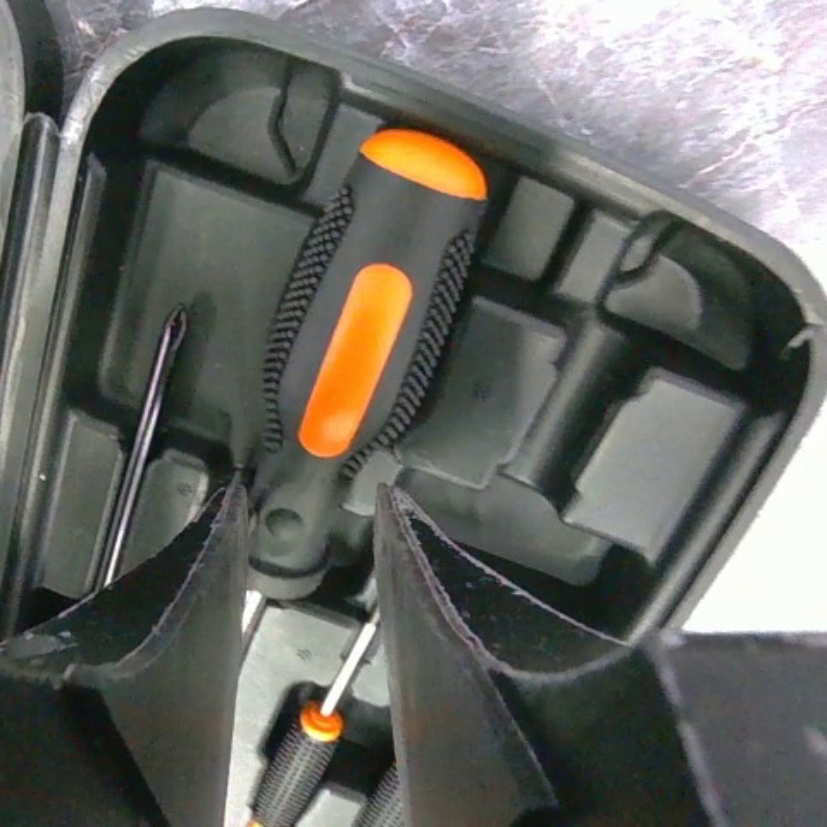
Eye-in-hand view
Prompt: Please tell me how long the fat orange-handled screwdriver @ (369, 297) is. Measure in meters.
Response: Measured end to end, the fat orange-handled screwdriver @ (369, 297) is approximately 0.096 m.

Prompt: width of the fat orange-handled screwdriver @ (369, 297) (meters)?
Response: The physical width of the fat orange-handled screwdriver @ (369, 297) comes out to 0.031 m.

